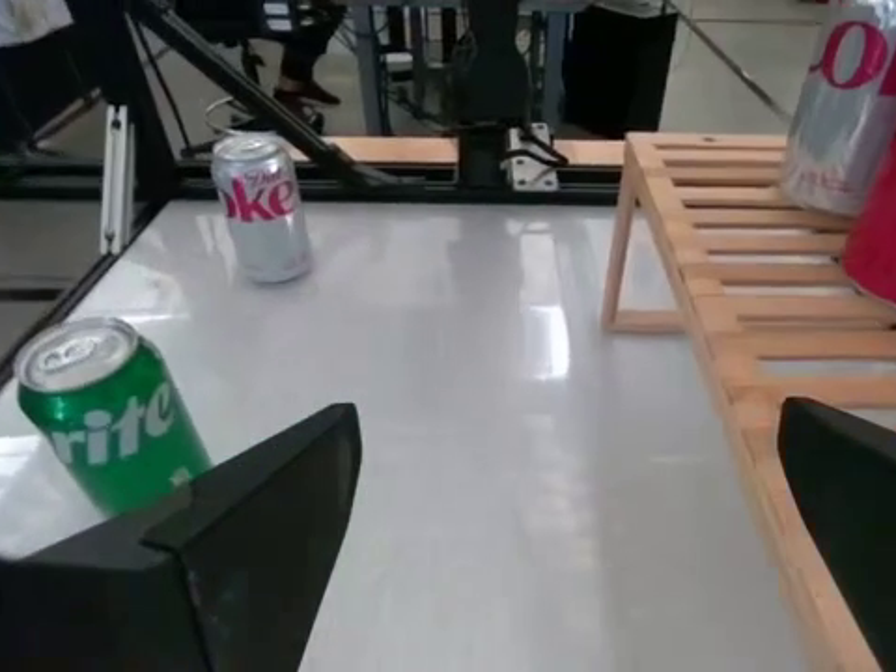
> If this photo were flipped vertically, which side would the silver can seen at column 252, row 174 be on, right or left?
left
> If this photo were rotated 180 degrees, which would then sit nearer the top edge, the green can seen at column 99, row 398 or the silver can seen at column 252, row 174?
the green can
